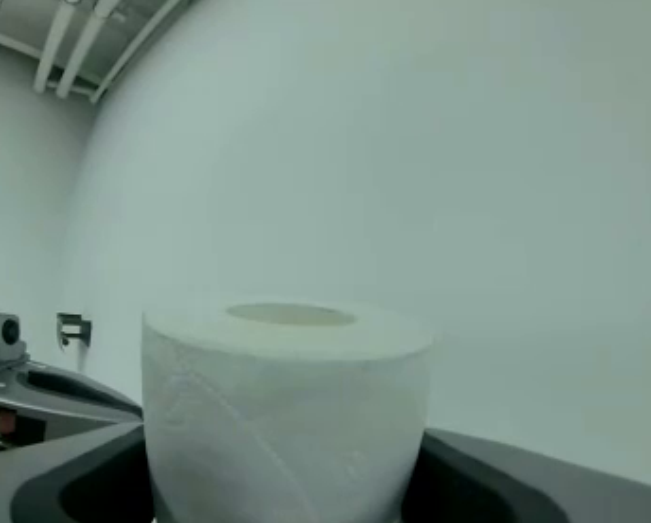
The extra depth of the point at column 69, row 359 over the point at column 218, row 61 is 274 mm.
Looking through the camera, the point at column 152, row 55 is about 1053 mm away.
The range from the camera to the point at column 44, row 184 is 1308 mm.
